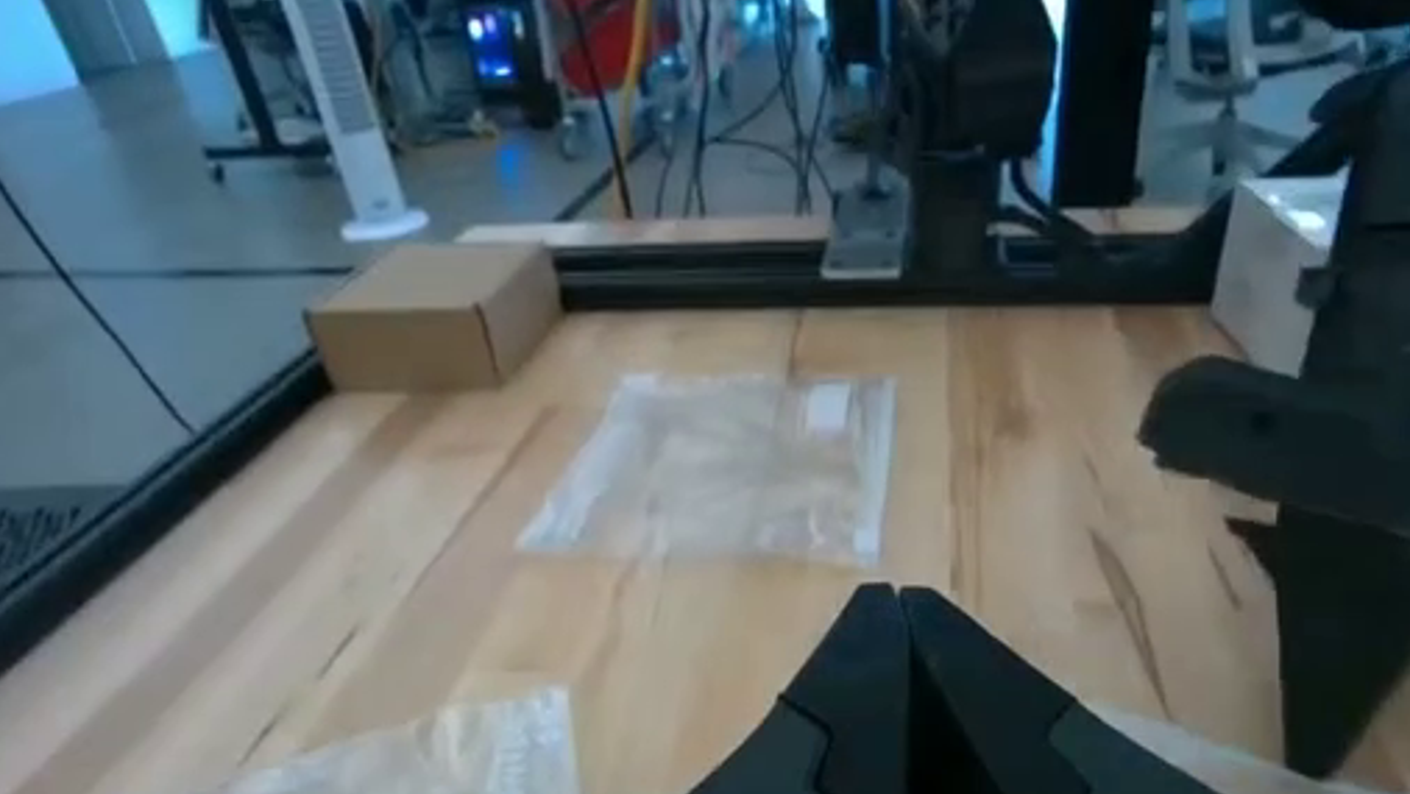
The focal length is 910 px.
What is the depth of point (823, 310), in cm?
57.5
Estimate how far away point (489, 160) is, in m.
3.85
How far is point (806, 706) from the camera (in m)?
0.07
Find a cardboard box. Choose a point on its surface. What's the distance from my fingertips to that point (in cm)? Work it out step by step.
Where the fingertips would meet: pixel (898, 634), depth ~ 11.0 cm
Cardboard box: pixel (433, 324), depth ~ 49.5 cm
Forward = object depth - fingertip depth = 49.5 - 11.0 = 38.5 cm
Right of the fingertips ~ -22.0 cm
Down from the fingertips ~ -10.3 cm
Straight-line distance = sqrt(forward**2 + right**2 + down**2) = sqrt(38.5**2 + (-22.0)**2 + (-10.3)**2) = 45.5 cm
